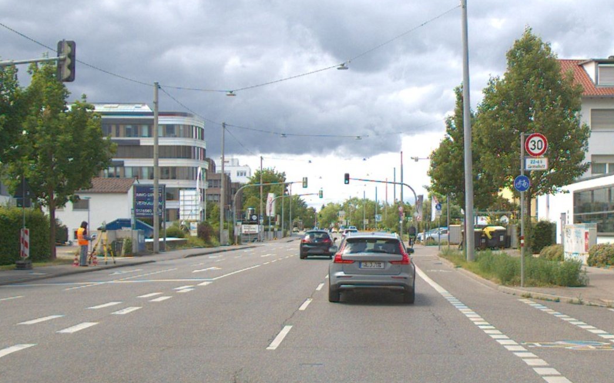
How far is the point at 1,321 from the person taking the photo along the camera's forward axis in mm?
15859

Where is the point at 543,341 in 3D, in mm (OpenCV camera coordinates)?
(3247, 1963, 12783)

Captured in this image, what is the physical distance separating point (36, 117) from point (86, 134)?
7.62 ft

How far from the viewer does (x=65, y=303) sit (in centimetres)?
1935

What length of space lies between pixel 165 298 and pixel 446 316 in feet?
21.7

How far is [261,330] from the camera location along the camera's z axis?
46.2 feet

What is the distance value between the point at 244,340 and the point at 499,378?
4292 millimetres

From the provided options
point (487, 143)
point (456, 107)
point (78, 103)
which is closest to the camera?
point (487, 143)

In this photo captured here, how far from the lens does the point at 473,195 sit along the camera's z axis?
4773cm

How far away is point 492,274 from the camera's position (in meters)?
28.4

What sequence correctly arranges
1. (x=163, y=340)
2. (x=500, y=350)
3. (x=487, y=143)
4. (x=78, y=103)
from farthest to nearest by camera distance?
(x=78, y=103) > (x=487, y=143) > (x=163, y=340) > (x=500, y=350)

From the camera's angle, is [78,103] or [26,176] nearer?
[26,176]

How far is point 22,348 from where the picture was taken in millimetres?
11912

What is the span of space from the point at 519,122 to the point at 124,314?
15373 mm

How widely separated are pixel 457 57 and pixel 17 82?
17.7 meters

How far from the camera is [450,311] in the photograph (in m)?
17.7

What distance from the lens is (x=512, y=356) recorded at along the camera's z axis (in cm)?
1110

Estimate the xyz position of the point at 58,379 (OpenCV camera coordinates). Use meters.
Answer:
(-2.45, 1.77, 9.60)

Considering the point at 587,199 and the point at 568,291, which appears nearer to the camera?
the point at 568,291

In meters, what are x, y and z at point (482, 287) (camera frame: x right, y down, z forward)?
(4.77, 2.48, 25.39)

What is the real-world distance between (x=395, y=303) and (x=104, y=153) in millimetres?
29152

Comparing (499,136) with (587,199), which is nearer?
(499,136)

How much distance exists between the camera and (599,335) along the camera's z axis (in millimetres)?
13606
